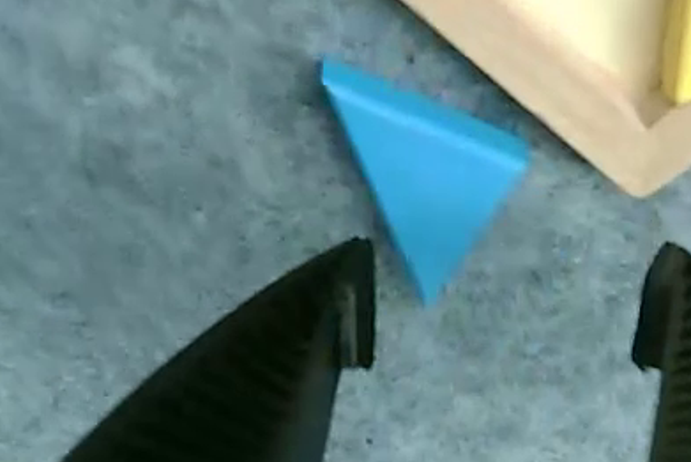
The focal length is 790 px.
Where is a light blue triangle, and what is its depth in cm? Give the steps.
Pixel: (428, 156)
Edges: (368, 183), (494, 126)
Apparent size = √((494 - 368)² + (183 - 126)²) = 138 px
Actual size ≈ 2.1 cm
Distance from the camera = focal length × actual size / apparent size = 790 × 2.1 / 138 = 12.0 cm
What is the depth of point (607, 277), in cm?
14.2
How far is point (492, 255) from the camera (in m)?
0.14
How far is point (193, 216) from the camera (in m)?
0.14
